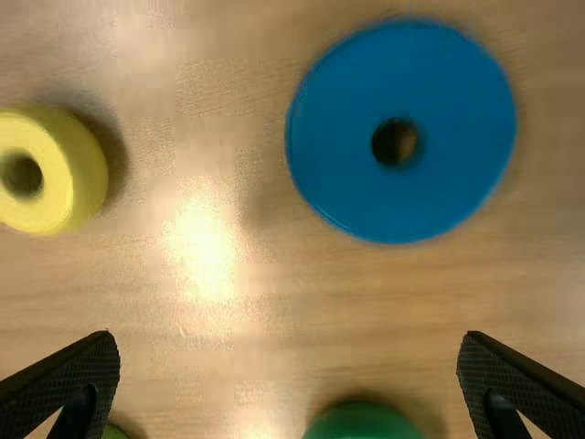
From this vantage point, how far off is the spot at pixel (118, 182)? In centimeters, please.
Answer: 14.1
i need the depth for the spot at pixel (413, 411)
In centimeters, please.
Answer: 15.3
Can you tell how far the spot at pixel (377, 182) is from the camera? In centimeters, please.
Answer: 10.6
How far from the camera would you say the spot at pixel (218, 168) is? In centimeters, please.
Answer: 13.3
